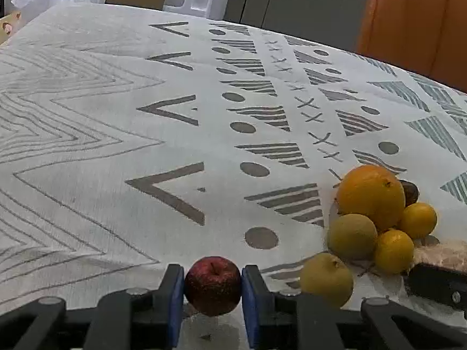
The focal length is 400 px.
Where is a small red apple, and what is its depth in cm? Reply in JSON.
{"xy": [213, 284], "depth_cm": 13.6}
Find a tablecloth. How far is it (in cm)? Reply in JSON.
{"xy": [47, 154], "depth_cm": 22.1}
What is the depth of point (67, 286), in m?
0.16
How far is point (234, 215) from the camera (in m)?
0.22
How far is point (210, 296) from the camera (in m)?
0.14
